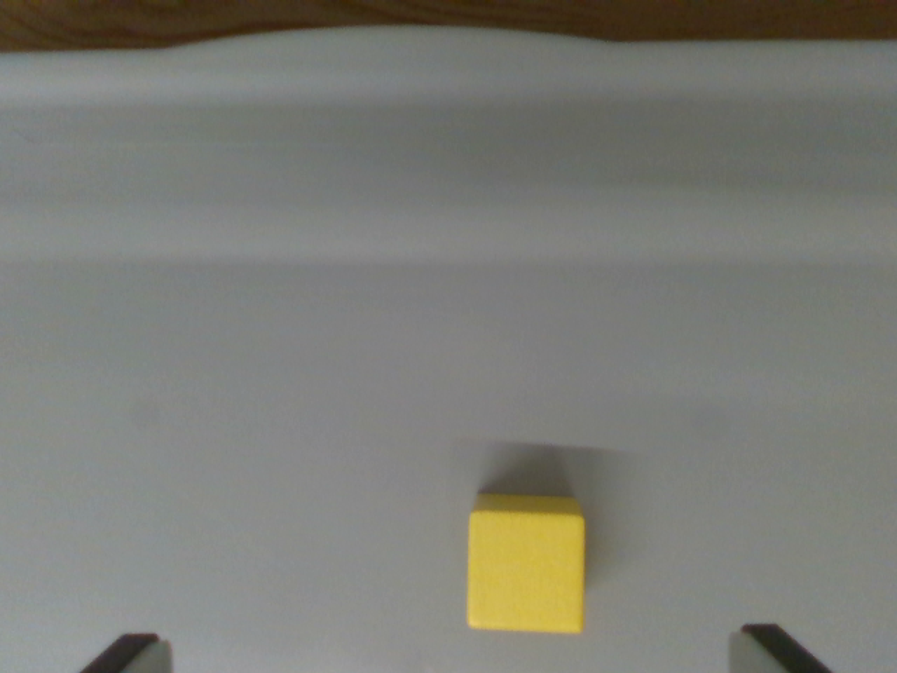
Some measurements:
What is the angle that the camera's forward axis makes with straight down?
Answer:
5°
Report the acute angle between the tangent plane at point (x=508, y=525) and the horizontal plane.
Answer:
2°
